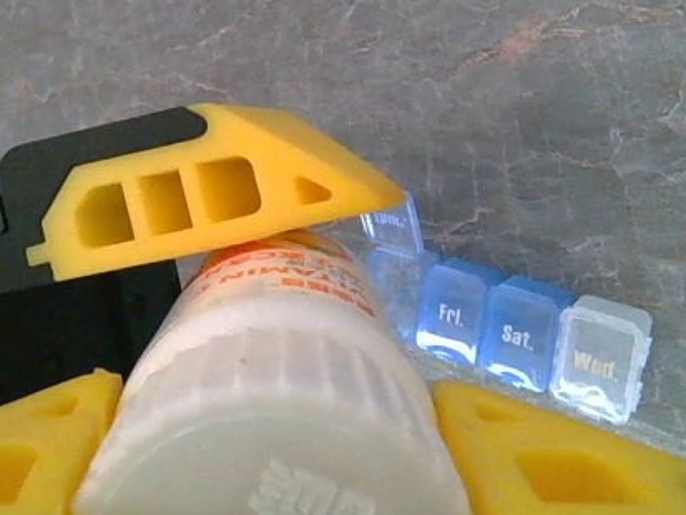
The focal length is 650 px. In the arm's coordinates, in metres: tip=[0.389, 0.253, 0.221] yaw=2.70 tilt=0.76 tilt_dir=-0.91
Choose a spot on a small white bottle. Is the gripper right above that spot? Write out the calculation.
Small white bottle: pixel (274, 441)
Spot straight below the gripper: (626, 203)
Gap right in the image: about 0.017 m (measured parallel to the ground, though from here the point appears left of the landing spot)
Gap up in the image: about 0.013 m (measured parallel to the ground, though from here the point appears below the landing spot)
Image right, in the arm's axes = (cos(yaw), sin(yaw)) = (cos(2.70), sin(2.70)) = (-0.904, 0.427)
Image up, in the arm's axes = (-sin(yaw), cos(yaw)) = (-0.427, -0.904)
Move = gap right * image right + gap up * image up = 0.017 * (-0.904, 0.427) + 0.013 * (-0.427, -0.904) = (-0.021, -0.004) m
New position = tip + move = (0.389, 0.253) + (-0.021, -0.004) = (0.368, 0.249) m
Length of the move = sqrt((-0.021)^2 + (-0.004)^2) = 0.021 m
Lined up (within 0.02 m)? 0.021 >= 0.02, so no
